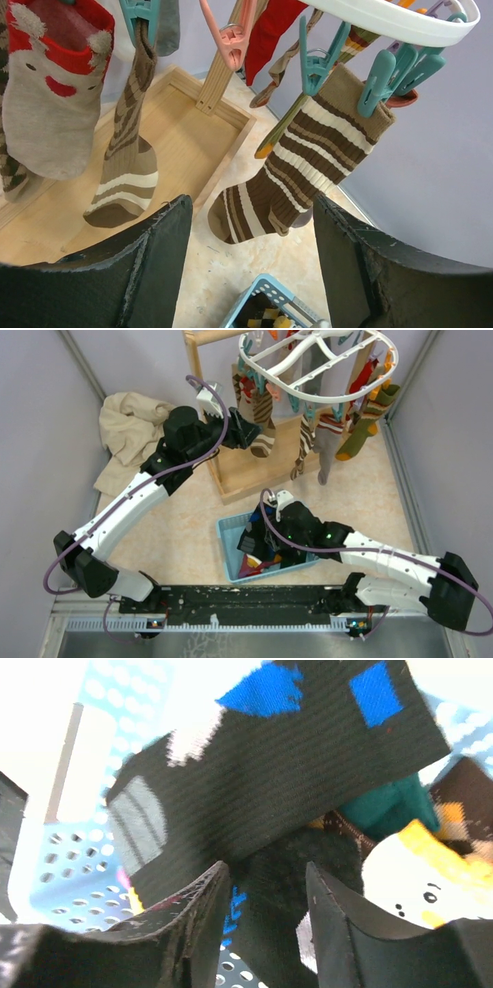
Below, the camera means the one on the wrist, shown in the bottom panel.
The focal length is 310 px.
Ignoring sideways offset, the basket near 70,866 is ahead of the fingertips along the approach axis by 1.5 inches.
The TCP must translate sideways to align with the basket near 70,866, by 5.8 inches to the left.
